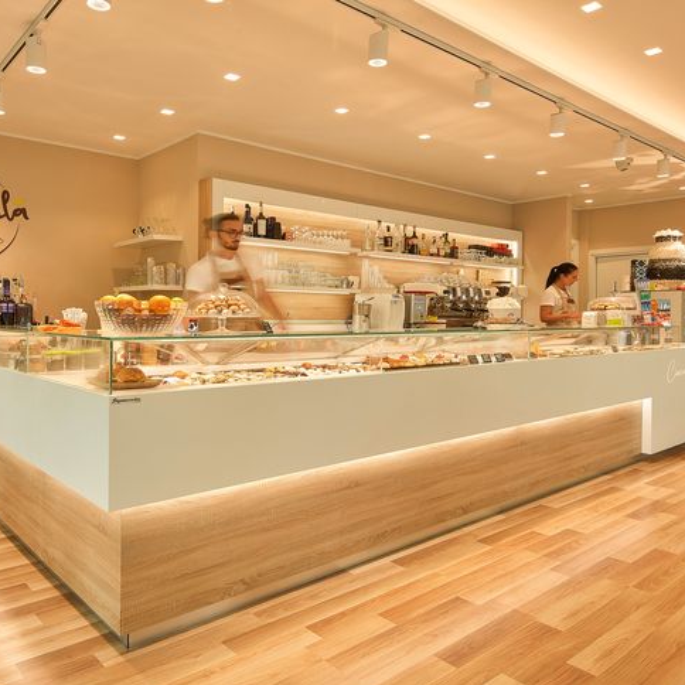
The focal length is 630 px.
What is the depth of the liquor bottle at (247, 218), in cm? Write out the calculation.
Edge pixels: (247, 203), (249, 236)
True span ≈ 32.8 cm
Apparent span = √((249 - 247)² + (236 - 203)²) = 33 px
Depth = focal length · true span / apparent span = 630 · 32.8 / 33 = 626.2 cm
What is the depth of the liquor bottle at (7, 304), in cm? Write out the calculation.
Edge pixels: (7, 277), (7, 325)
True span ≈ 30.3 cm
Apparent span = 325 - 277 = 48 px
Depth = focal length · true span / apparent span = 630 · 30.3 / 48 = 397.7 cm
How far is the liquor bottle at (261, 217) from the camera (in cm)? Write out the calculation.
Edge pixels: (261, 201), (261, 237)
True span ≈ 35.1 cm
Apparent span = 237 - 201 = 36 px
Depth = focal length · true span / apparent span = 630 · 35.1 / 36 = 614.2 cm
